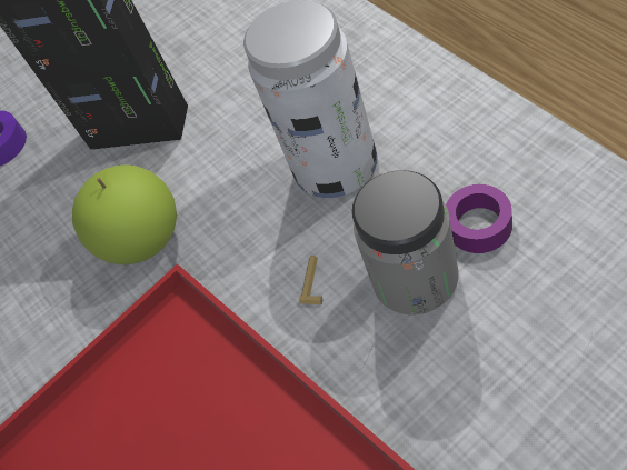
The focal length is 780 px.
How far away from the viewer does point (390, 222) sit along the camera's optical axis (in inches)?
18.97

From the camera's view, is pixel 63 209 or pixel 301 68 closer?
pixel 301 68

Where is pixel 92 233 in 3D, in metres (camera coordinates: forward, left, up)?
(0.585, 0.161, 0.001)

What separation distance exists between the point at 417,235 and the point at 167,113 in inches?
11.53

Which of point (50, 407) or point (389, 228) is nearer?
point (389, 228)

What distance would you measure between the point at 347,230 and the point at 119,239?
16.9cm

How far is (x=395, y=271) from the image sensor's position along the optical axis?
1.628 ft

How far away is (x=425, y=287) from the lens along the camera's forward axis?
1.685 ft

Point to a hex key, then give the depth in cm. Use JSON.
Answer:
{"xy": [308, 285], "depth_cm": 57.7}

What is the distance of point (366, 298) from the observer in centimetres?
56.6

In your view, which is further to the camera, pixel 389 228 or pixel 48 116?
pixel 48 116

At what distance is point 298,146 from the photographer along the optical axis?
1.868ft

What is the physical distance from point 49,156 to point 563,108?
3.333 ft

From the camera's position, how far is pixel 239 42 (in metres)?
0.755

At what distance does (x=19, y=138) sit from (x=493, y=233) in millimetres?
447

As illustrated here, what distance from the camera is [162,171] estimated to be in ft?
2.242

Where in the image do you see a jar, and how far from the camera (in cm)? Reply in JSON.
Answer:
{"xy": [311, 97], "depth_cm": 52.5}

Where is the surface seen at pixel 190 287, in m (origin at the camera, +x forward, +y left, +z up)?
(0.605, 0.093, -0.040)

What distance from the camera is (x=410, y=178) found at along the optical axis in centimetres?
49.7
